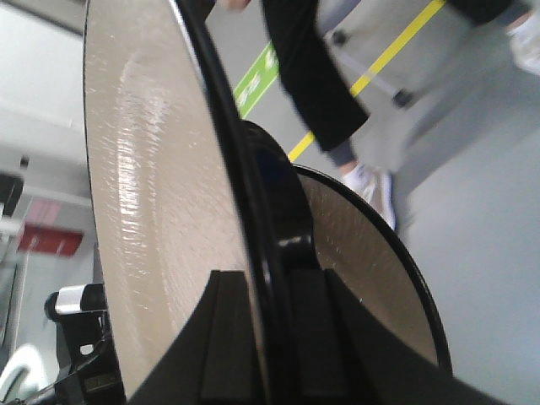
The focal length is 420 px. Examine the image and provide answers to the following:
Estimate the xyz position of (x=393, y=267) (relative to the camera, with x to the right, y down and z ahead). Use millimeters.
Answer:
(61, 38, 206)

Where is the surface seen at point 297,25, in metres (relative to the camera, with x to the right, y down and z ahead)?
(0.076, -0.445, 1.135)

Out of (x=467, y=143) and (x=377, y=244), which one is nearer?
(x=377, y=244)

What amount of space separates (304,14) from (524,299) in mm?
924

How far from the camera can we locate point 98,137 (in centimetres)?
22.3

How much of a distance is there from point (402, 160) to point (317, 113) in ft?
1.307

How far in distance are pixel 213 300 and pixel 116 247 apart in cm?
15.4

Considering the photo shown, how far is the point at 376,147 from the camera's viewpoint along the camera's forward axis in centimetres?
159.1

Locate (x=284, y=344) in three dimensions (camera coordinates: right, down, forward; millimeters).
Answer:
(3, 32, 87)

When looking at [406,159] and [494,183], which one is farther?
[406,159]

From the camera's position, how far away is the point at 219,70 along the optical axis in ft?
0.340

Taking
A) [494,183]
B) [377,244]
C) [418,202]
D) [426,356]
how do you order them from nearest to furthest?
1. [426,356]
2. [377,244]
3. [494,183]
4. [418,202]

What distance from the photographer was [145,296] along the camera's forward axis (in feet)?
0.724

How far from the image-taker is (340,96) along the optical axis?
4.159 feet

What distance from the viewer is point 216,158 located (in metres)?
0.155

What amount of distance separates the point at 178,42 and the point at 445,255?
1278 millimetres

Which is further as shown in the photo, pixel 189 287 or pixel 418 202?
pixel 418 202

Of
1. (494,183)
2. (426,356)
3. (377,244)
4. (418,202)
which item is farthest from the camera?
(418,202)

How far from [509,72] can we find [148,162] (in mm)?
1319

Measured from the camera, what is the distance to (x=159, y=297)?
21.5 cm

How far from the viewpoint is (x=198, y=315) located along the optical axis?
0.092 m

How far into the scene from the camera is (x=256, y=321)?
0.304ft

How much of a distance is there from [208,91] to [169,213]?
108 mm
